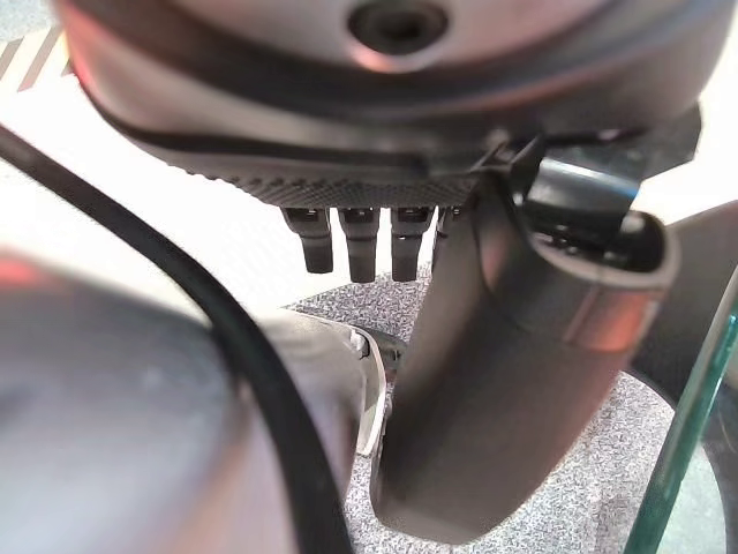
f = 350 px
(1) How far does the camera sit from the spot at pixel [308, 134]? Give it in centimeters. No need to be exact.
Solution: Around 6 centimeters.
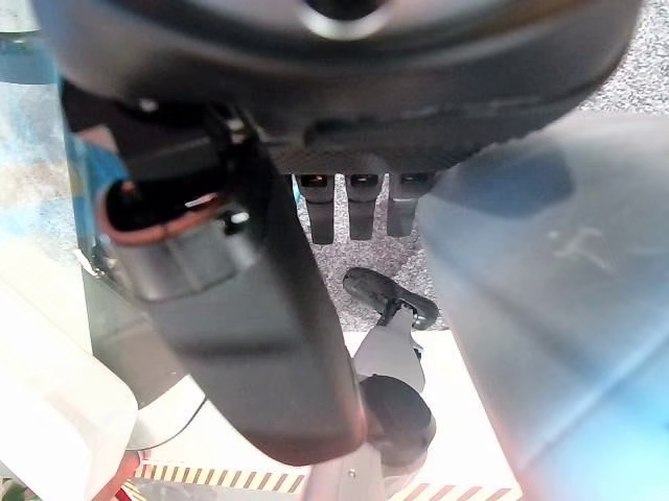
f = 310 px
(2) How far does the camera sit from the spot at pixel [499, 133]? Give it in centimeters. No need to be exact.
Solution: Around 6 centimeters.
